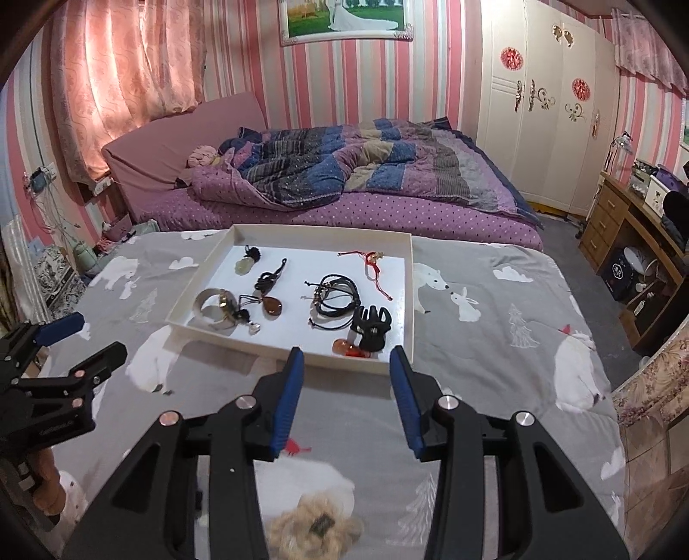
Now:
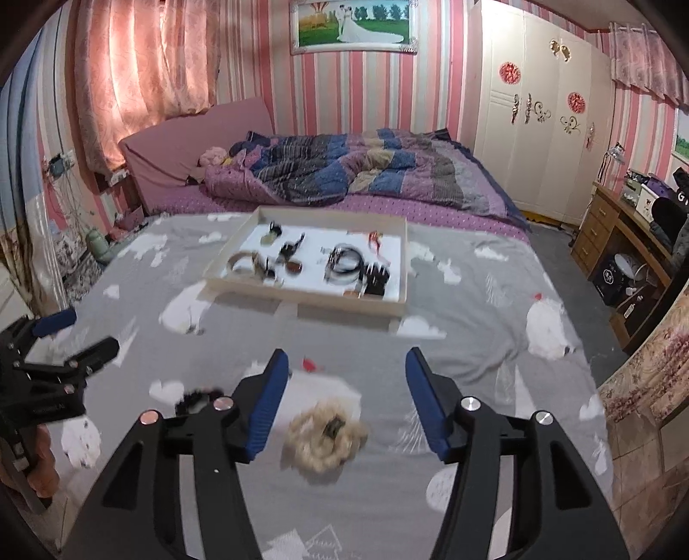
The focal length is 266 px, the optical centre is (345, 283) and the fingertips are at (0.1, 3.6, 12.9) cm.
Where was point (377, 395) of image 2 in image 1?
[374, 482]
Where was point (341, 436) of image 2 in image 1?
[329, 539]
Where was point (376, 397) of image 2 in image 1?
[372, 485]
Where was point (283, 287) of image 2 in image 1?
[258, 338]
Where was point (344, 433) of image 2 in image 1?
[333, 535]
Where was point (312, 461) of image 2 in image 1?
[299, 556]
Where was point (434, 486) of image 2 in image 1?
out of view
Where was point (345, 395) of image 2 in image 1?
[335, 485]
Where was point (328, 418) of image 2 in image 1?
[315, 516]
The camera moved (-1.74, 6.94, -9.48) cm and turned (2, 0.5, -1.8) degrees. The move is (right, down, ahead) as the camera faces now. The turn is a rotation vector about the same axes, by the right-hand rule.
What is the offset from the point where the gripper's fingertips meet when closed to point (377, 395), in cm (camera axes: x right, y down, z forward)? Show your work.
Match in image 1: (374, 482)
Lens distortion: too large to triangulate
Depth ~ 28.9 cm
Right of the camera ~ 3.8 cm
Down from the camera ~ 13.1 cm
From the fingertips = (right, down, depth) - fingertips = (3.8, 13.1, 28.9) - (0.1, 3.6, 12.9) = (3.7, 9.5, 16.0) cm
Is that point where the fingertips would close? no
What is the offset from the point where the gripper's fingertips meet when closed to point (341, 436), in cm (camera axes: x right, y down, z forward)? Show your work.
Match in image 1: (329, 539)
Lens distortion: too large to triangulate
Depth ~ 23.2 cm
Right of the camera ~ -0.4 cm
Down from the camera ~ 15.2 cm
From the fingertips = (right, down, depth) - fingertips = (-0.4, 15.2, 23.2) - (0.1, 3.6, 12.9) = (-0.5, 11.6, 10.3) cm
Is that point where the fingertips would close? no
